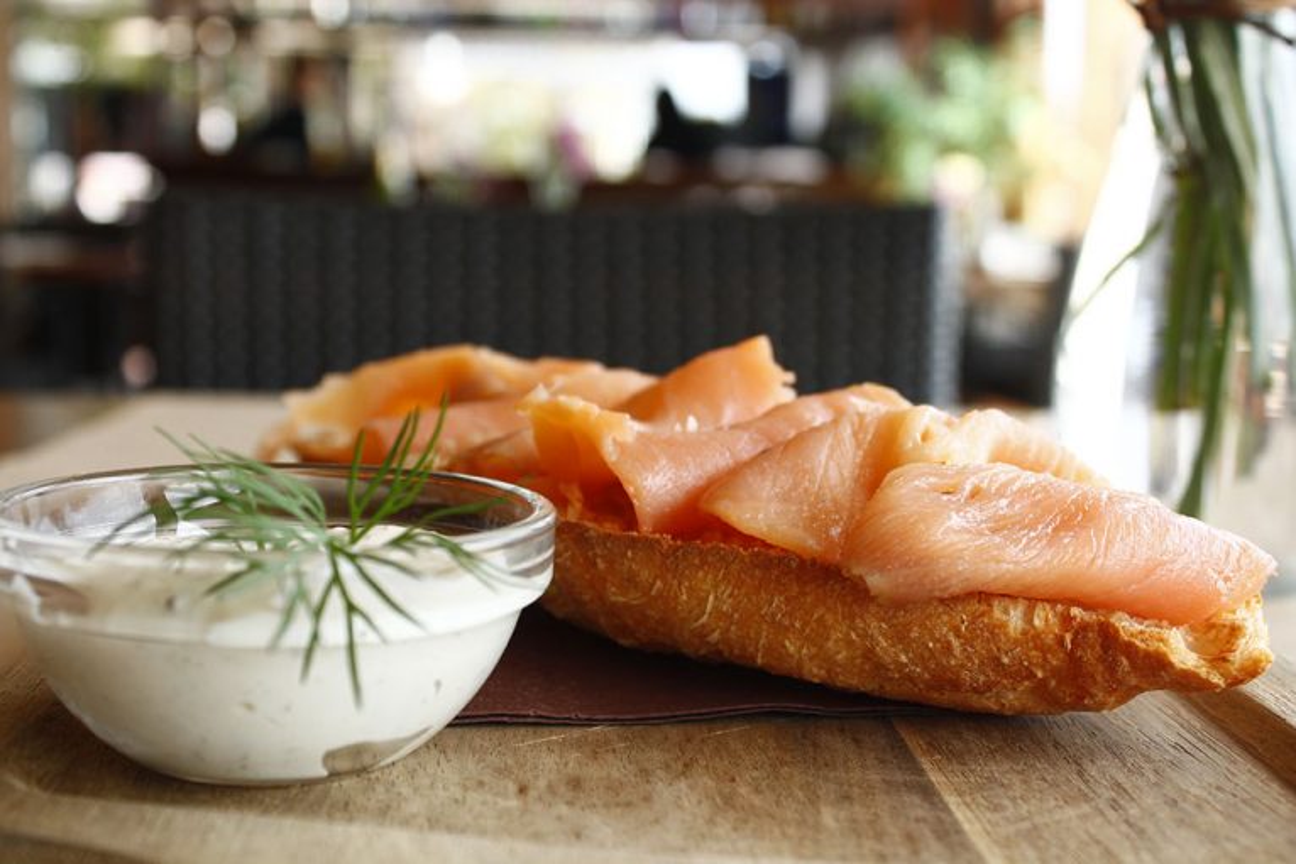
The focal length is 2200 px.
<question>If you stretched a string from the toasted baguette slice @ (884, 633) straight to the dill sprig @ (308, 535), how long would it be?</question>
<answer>88 mm</answer>
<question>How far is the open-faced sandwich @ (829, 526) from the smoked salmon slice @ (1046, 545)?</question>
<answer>33 mm</answer>
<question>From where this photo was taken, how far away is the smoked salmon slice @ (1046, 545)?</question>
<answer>320 mm</answer>
